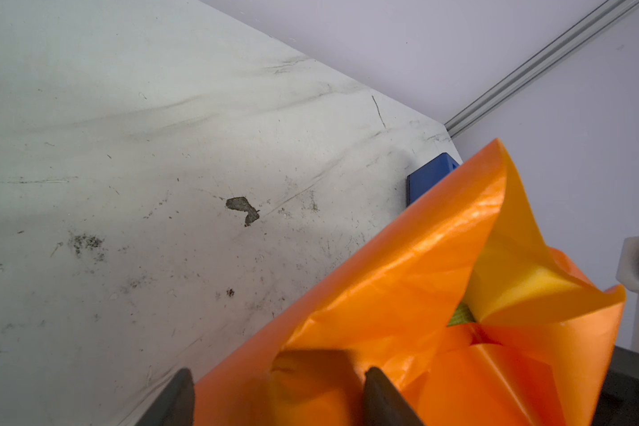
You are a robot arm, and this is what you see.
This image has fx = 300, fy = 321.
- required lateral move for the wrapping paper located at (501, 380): right
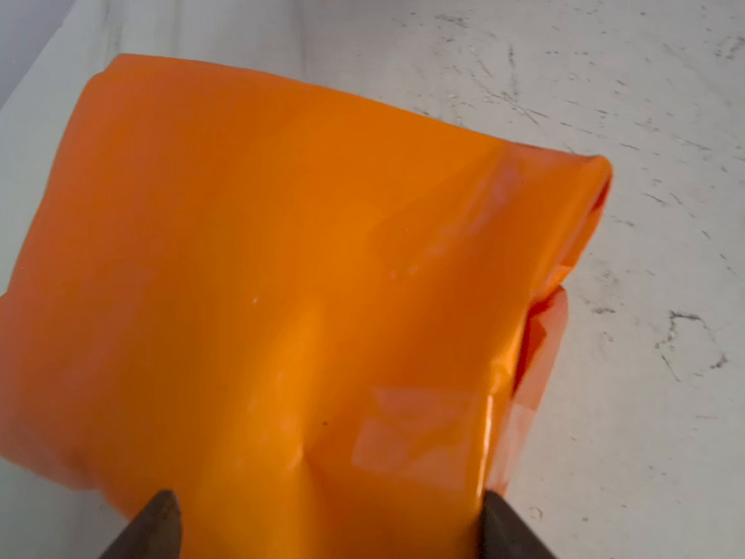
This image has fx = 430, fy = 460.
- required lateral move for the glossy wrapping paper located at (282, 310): left
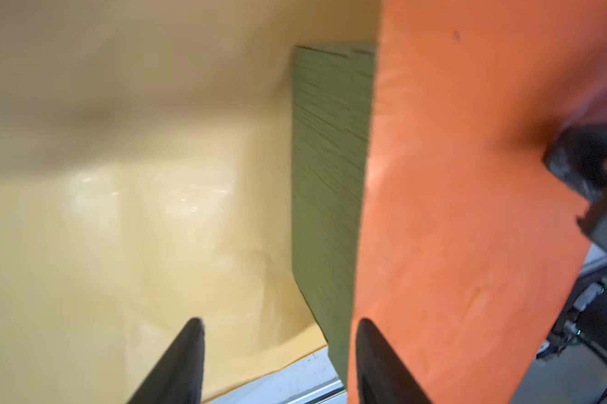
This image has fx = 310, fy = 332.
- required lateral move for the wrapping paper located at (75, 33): left
